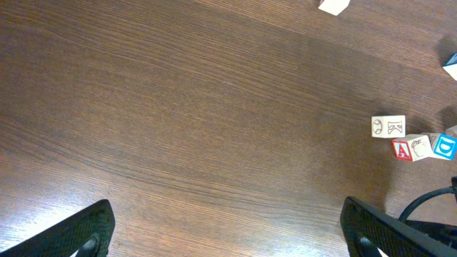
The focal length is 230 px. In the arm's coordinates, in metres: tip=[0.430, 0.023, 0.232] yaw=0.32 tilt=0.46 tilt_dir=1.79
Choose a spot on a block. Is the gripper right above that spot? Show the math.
Block: at (388, 125)
Going straight down, the gripper lands at: (219, 153)
Offset right in the image ≈ 0.230 m
Offset up in the image ≈ 0.043 m
Image right, in the arm's axes = (cos(yaw), sin(yaw)) = (cos(0.32), sin(0.32)) = (0.949, 0.315)
Image up, in the arm's axes = (-sin(yaw), cos(yaw)) = (-0.315, 0.949)
Move = offset right * image right + offset up * image up = 0.230 * (0.949, 0.315) + 0.043 * (-0.315, 0.949) = (0.205, 0.113) m
Goal = tip + move = (0.430, 0.023) + (0.205, 0.113) = (0.635, 0.136) m
Length of the move = sqrt(0.205^2 + 0.113^2) = 0.234 m
Lined up (within 0.02 m)? 0.234 >= 0.02, so no
